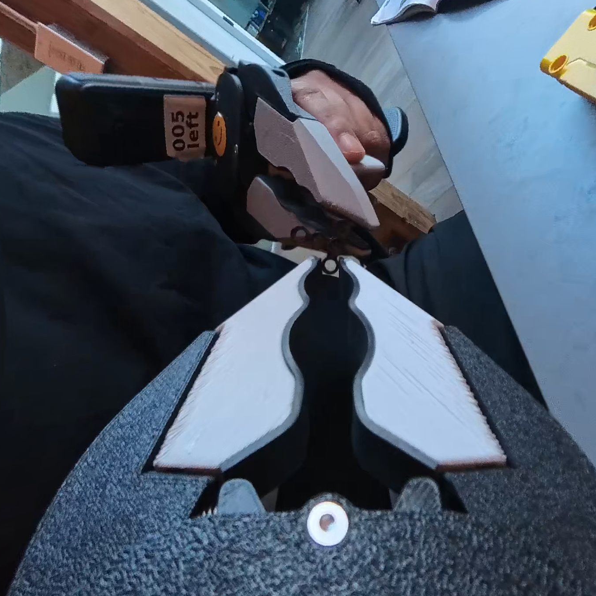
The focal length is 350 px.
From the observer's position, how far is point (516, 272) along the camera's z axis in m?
0.145

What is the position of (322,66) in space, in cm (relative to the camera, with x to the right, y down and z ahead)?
(1.9, -16.1, 24.4)

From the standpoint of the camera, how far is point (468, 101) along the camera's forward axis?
0.733 feet

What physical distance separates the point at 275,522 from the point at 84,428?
0.671 ft

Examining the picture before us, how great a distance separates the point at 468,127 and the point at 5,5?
983 millimetres

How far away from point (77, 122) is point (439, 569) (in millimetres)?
232

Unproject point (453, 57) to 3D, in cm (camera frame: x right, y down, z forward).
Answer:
(12.0, -18.4, 26.0)

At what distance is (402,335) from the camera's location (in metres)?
0.092

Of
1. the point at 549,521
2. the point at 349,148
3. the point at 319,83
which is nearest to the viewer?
the point at 549,521

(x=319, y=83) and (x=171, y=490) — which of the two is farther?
(x=319, y=83)

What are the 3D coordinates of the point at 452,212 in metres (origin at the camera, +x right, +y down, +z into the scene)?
(0.545, -0.301, 1.188)

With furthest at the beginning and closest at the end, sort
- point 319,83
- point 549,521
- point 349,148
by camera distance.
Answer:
point 319,83
point 349,148
point 549,521

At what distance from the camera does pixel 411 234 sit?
44.02 inches

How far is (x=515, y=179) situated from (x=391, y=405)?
5.94 inches

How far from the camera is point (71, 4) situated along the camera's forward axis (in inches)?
29.34

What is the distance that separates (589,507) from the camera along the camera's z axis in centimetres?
5.3

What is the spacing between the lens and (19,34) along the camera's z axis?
2.557ft

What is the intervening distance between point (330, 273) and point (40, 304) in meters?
0.200

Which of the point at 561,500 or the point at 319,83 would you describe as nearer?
the point at 561,500

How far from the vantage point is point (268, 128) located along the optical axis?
0.595 feet

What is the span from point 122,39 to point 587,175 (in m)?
0.949

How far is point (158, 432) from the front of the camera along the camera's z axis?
72mm
